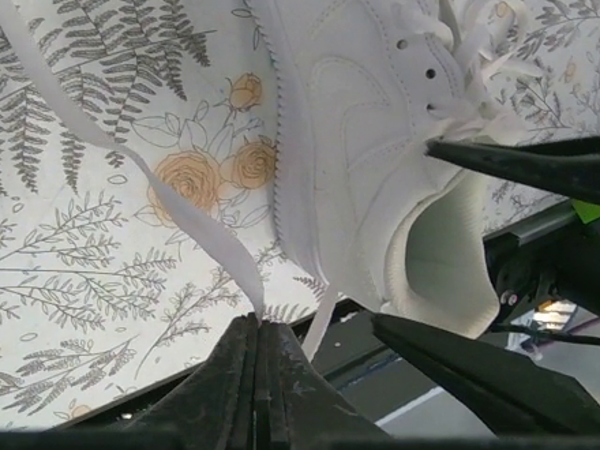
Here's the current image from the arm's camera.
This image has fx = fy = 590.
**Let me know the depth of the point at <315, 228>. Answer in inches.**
Roughly 11.9 inches from the viewpoint.

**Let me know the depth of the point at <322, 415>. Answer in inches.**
Roughly 3.2 inches from the viewpoint.

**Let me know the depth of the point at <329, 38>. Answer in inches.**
Roughly 9.5 inches from the viewpoint.

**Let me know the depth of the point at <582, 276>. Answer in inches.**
Roughly 19.8 inches from the viewpoint.

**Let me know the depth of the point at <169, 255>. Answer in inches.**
Roughly 12.2 inches from the viewpoint.

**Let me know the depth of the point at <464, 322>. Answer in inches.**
Roughly 11.3 inches from the viewpoint.

